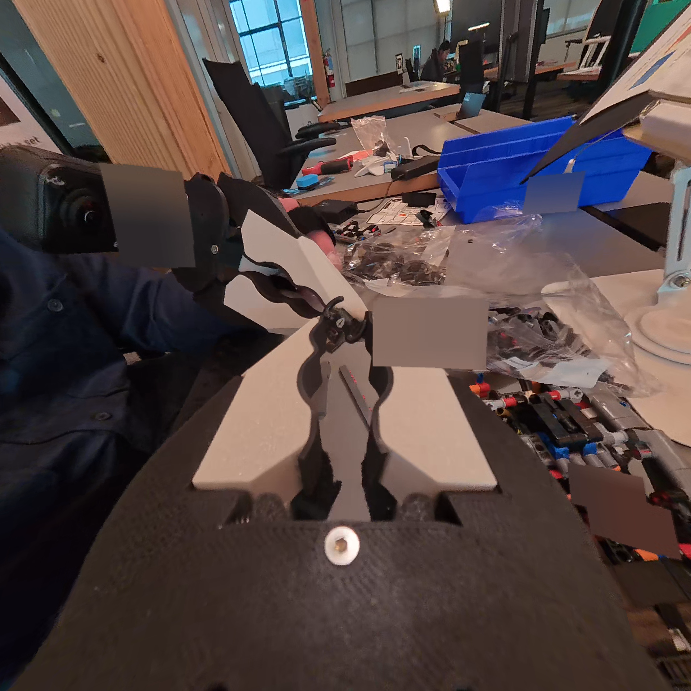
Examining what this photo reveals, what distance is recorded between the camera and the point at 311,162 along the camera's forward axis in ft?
3.549

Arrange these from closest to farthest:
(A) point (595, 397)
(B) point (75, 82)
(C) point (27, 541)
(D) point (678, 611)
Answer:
(D) point (678, 611) < (A) point (595, 397) < (C) point (27, 541) < (B) point (75, 82)

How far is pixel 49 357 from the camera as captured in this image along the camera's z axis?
0.299 meters

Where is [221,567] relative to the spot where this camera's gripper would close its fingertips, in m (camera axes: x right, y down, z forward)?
(-0.021, 0.051, -0.106)

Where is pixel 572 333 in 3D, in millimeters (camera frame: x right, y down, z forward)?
(217, -11, 277)

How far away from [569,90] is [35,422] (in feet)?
16.021

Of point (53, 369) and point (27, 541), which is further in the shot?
point (53, 369)

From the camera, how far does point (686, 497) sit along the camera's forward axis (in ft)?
0.523

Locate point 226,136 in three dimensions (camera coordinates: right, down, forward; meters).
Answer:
(-1.545, -2.718, 3.765)

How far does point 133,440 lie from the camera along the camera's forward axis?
32.2 centimetres

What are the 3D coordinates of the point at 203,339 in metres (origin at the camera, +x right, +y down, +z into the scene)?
(-0.199, -0.009, 0.405)

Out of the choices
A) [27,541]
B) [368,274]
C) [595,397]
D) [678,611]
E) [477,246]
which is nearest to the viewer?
[678,611]

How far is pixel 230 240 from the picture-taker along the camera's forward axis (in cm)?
18.6

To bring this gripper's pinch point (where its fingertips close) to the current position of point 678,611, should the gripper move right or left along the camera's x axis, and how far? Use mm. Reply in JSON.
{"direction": "right", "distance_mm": 152}

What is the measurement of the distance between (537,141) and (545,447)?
2.302ft

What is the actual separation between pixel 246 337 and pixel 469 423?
0.343 metres

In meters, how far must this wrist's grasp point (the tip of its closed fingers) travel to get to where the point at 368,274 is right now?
0.282

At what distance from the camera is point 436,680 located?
0.037 m

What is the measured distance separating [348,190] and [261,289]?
651 millimetres

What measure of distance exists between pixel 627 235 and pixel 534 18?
1.340 m

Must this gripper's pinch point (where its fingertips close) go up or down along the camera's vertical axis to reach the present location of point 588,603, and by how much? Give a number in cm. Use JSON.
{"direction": "down", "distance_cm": 5.6}

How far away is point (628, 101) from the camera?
298mm

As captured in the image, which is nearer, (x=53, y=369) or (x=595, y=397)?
(x=595, y=397)

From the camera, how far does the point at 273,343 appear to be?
362 mm

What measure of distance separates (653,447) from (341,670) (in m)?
0.236

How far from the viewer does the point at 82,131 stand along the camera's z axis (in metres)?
2.095

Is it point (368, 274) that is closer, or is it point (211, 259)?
point (211, 259)
